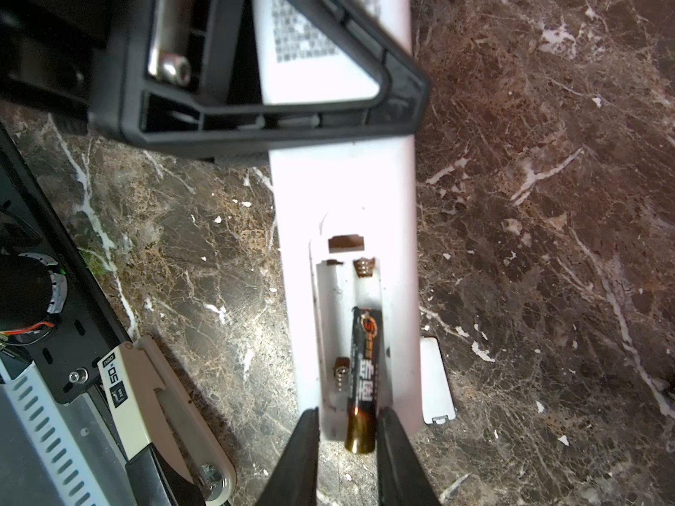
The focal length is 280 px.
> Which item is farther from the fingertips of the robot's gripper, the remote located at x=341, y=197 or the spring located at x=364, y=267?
the remote
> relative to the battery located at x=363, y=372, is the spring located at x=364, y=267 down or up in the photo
up
